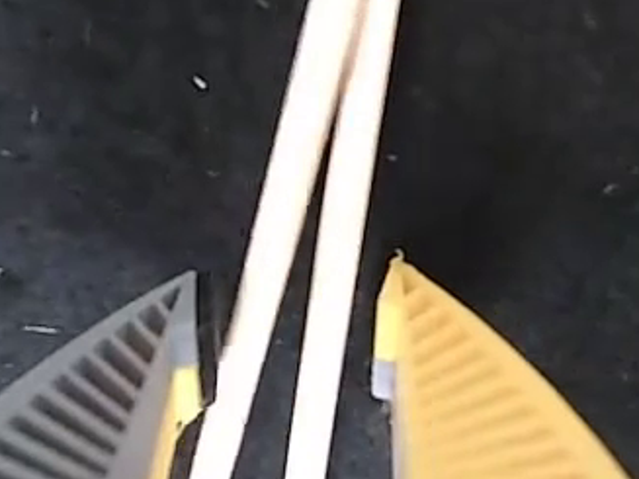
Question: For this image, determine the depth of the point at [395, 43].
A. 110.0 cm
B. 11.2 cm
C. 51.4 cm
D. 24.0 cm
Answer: B. 11.2 cm

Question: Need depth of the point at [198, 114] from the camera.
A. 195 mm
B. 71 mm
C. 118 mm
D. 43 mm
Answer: C. 118 mm

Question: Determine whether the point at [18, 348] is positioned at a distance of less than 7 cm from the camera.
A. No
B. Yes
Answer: A. No

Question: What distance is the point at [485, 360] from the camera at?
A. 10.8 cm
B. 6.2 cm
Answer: A. 10.8 cm

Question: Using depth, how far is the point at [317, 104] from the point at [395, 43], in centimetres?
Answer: 1.3 cm

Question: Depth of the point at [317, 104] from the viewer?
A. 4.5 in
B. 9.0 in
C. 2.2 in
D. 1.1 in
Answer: A. 4.5 in

